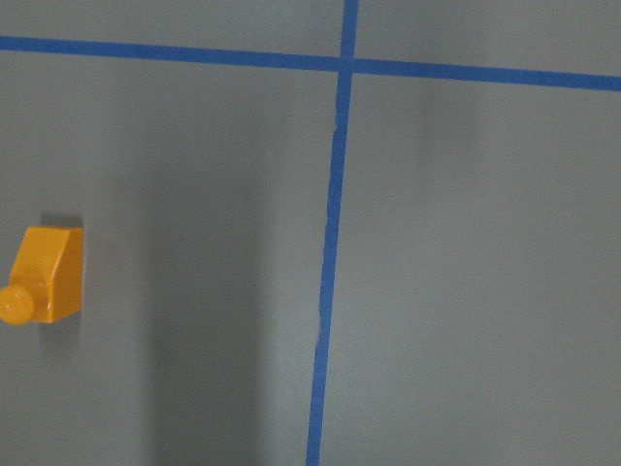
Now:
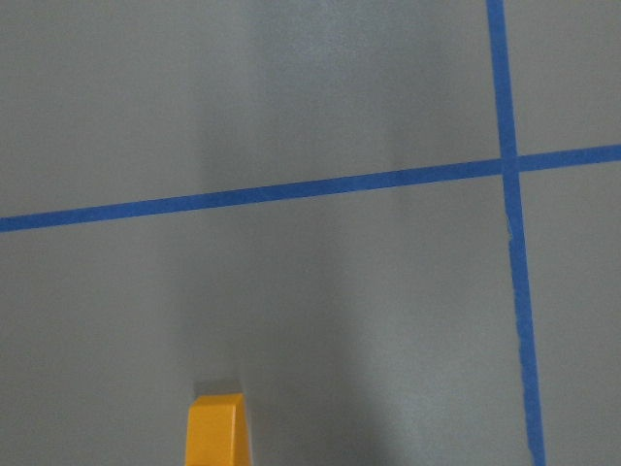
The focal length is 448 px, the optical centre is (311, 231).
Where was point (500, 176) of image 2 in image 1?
[336, 73]
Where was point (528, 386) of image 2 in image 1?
[329, 260]
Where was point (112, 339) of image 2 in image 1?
out of view
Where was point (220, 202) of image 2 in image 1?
[87, 51]
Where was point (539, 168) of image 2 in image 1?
[369, 72]
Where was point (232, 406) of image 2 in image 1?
[67, 232]
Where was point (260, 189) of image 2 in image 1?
[125, 46]
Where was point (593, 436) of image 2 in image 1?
[375, 310]
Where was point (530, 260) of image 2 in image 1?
[348, 152]
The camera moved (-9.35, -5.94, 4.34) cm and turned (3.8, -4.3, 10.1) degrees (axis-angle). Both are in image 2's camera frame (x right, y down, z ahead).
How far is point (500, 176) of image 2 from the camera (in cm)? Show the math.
Match in image 1: (336, 73)
Lens distortion: small
With the camera's turn undone = (336, 73) rotated by (-3.8, 4.3, -10.1) degrees = (344, 100)
Disparity in x = 344 - 500 = -156 px
Pixels from centre = 344 - 311 = 33 px
Depth = (focal length * move right - pixels from centre * move ahead) / disparity = (448 * (-9.35) - 33 * 4.34) / (-156) = (-4188.8 - 143.22) / (-156) = -4332.02 / (-156) = 27.8 cm
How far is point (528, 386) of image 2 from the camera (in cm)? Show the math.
Match in image 1: (329, 260)
Lens distortion: small
With the camera's turn undone = (329, 260) rotated by (-3.8, 4.3, -10.1) degrees = (370, 284)
Disparity in x = 370 - 528 = -158 px
Pixels from centre = 370 - 311 = 59 px
Depth = (focal length * move right - pixels from centre * move ahead) / disparity = (448 * (-9.35) - 59 * 4.34) / (-158) = (-4188.8 - 256.06) / (-158) = -4444.86 / (-158) = 28.1 cm
